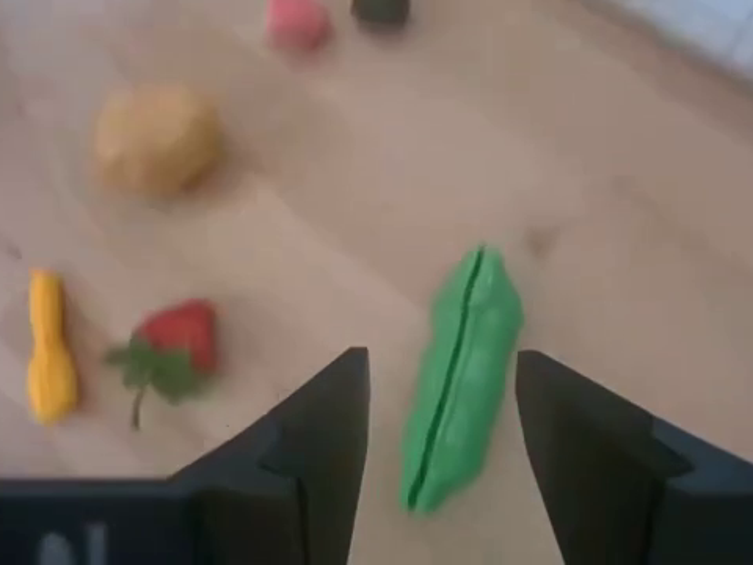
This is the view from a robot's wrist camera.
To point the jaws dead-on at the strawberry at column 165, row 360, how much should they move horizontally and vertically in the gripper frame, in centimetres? You'd move 10.5 centimetres to the left and 4.6 centimetres down.
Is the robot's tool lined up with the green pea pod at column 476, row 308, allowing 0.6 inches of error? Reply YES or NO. NO
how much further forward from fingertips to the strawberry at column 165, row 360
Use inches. About 3.2 inches.
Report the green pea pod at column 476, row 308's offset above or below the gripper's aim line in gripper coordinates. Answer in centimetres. The gripper should go 2.0 centimetres down.
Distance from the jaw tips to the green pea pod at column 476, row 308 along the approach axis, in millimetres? Roughly 75 millimetres ahead of the tips.
